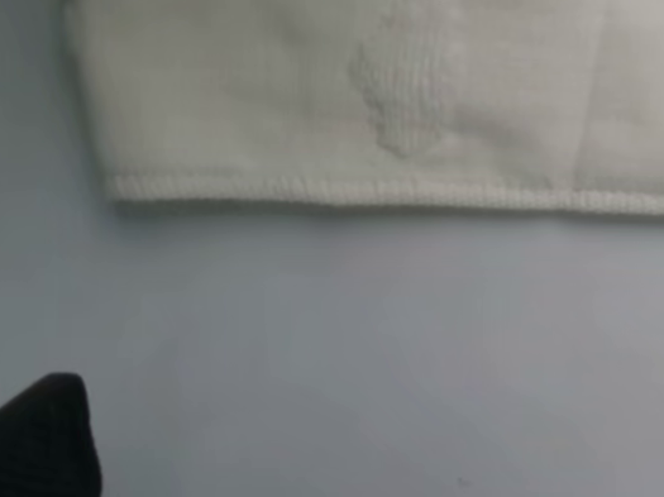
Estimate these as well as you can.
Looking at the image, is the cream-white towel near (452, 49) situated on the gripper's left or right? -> right
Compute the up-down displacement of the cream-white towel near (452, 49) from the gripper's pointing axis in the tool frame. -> up: 3.7 centimeters
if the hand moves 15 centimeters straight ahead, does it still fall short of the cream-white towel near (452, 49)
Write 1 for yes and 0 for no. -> 0
